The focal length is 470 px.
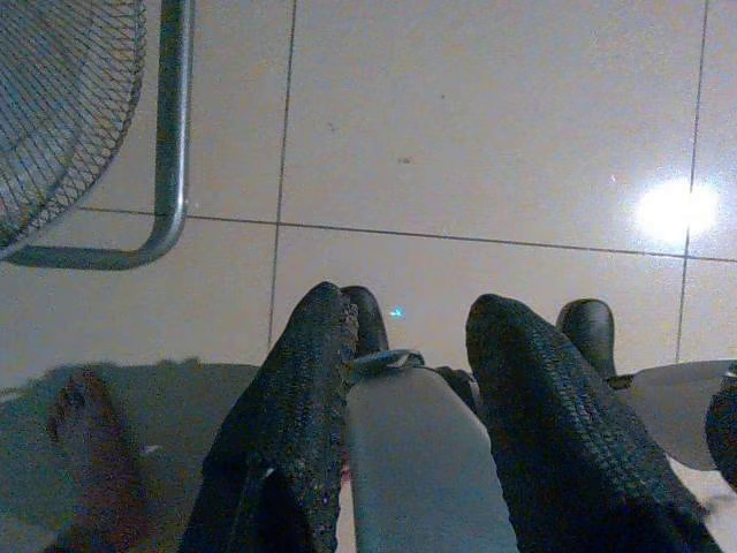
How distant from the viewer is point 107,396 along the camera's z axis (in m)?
0.609

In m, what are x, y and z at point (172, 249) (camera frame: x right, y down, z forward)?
(-0.266, -0.036, 0.613)

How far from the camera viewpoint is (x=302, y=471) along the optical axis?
0.196 feet

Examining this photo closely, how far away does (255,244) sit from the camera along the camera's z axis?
24.56 inches

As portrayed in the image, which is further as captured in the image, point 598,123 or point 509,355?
point 598,123

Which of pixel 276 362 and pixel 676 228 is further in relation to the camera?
pixel 676 228

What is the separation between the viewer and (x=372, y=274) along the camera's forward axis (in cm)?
63.1

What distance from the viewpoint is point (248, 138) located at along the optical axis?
2.048 feet

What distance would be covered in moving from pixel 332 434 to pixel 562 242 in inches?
25.93

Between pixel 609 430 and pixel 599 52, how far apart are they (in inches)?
29.74

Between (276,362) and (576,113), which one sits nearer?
(276,362)

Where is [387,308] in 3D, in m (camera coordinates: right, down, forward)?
(0.020, 0.043, 0.632)

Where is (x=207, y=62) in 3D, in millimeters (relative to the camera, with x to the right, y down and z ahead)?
(-217, -283, 608)

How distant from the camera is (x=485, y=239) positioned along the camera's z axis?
25.72 inches

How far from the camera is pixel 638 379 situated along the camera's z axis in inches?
16.64

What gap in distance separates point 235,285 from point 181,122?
22.0cm

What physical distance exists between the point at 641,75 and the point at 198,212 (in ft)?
2.168

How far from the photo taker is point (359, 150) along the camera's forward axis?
64.0 centimetres

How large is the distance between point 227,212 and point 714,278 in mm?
707

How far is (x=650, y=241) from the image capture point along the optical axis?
2.192 feet

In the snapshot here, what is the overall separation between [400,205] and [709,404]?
41.9 centimetres
